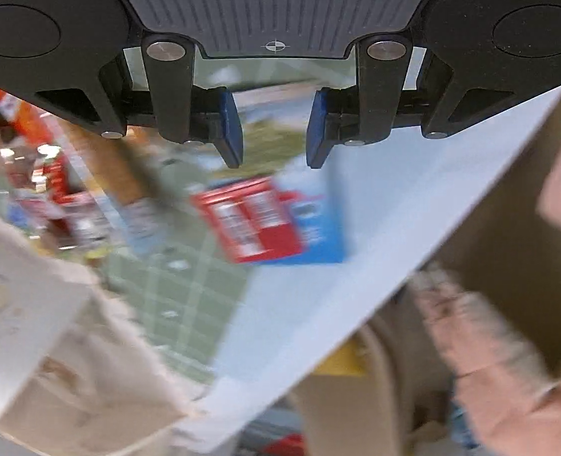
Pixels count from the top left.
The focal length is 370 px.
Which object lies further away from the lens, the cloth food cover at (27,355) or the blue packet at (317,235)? the cloth food cover
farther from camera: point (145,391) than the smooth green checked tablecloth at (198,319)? yes
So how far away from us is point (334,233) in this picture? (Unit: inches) approximately 11 in
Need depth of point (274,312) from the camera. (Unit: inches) approximately 14 in
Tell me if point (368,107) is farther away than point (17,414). no
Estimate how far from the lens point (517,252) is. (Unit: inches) approximately 17 in
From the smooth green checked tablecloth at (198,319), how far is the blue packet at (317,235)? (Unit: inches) approximately 8 in
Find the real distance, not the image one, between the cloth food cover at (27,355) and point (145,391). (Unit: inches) approximately 11 in
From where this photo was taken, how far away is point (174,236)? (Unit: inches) approximately 13 in
